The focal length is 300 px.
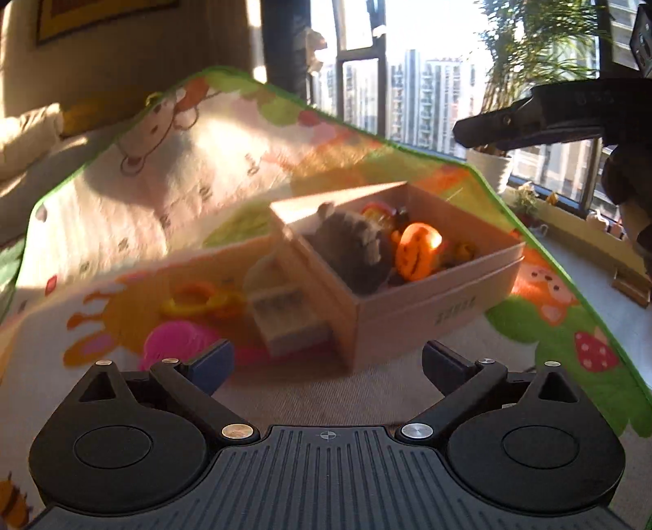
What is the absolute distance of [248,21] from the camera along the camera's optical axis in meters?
0.67

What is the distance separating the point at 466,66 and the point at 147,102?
7.521 ft

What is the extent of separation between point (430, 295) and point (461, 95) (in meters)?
2.49

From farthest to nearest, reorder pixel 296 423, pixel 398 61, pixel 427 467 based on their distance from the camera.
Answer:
pixel 398 61 → pixel 296 423 → pixel 427 467

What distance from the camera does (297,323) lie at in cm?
23.5

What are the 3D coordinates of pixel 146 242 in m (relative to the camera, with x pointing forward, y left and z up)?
(0.503, 0.342, 0.050)

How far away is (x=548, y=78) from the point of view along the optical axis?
1135 mm

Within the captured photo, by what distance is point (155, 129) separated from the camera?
510 millimetres

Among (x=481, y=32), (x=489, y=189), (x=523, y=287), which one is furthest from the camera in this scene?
(x=481, y=32)

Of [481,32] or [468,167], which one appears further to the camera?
[481,32]

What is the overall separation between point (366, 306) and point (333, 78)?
11.715ft

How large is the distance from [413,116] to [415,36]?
776 millimetres

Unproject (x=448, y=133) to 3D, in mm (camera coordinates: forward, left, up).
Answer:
(2260, -1030, 1145)

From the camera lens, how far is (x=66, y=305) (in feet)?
0.89

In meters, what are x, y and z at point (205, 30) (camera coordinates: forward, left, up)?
(0.807, 0.450, 0.888)

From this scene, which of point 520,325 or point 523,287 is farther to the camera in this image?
point 523,287

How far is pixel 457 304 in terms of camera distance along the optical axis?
23.3 centimetres

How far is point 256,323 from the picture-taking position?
245mm

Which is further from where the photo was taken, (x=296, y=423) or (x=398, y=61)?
(x=398, y=61)

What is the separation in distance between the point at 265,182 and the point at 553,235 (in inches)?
70.60

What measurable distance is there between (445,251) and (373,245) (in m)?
0.10

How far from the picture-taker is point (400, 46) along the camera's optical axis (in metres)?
2.15

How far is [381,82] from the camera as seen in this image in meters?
2.45
